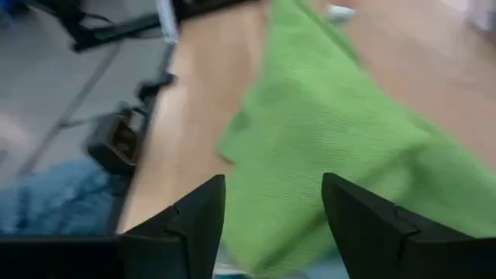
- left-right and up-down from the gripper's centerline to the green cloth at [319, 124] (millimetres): right by 36 and up by 7
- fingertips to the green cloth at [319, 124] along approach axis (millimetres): 65
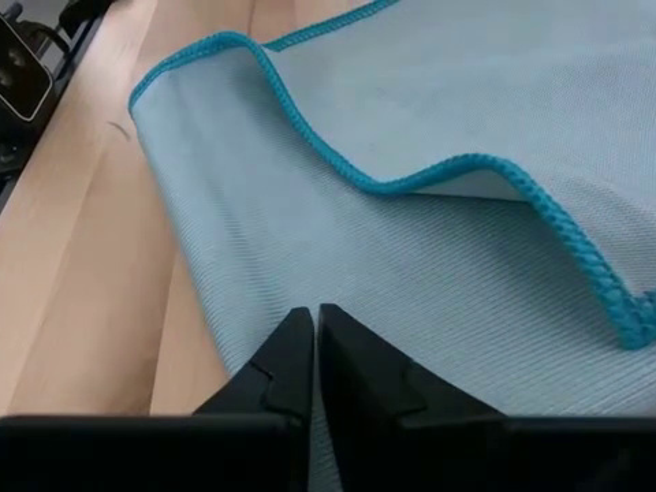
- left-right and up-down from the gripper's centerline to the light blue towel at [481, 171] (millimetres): right by 40 and up by 36
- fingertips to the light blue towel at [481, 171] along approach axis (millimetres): 9
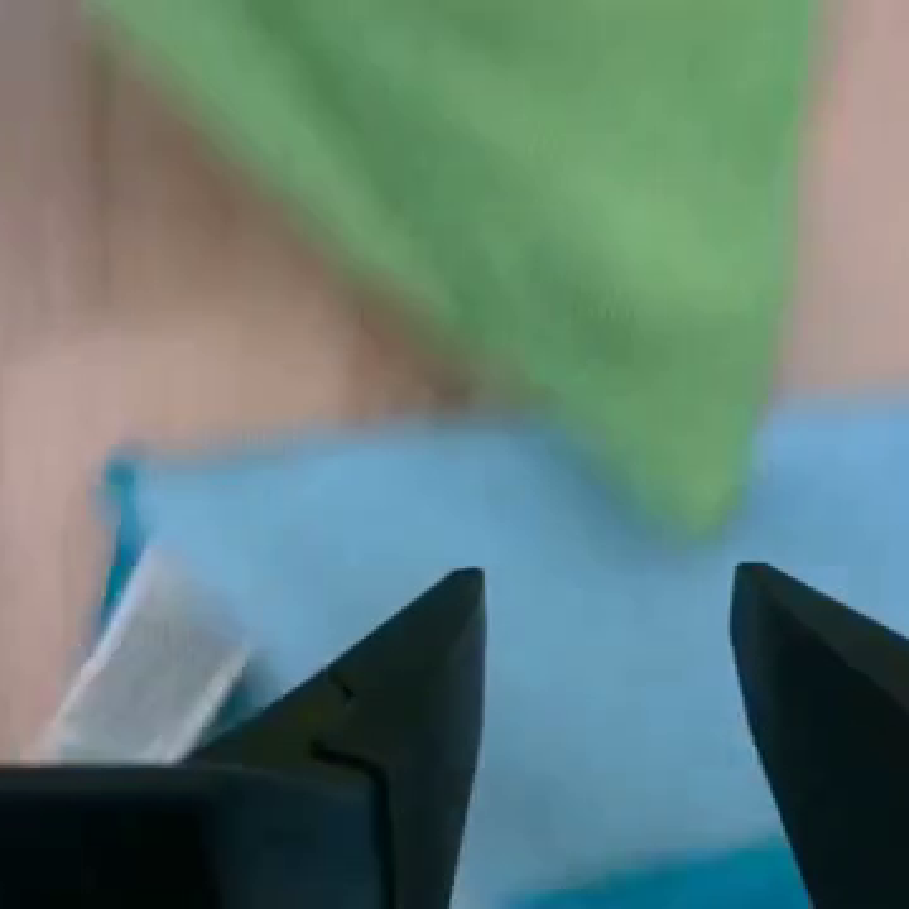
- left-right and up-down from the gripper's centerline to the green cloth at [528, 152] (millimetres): left by 11 and up by 56
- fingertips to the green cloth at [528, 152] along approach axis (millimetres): 80
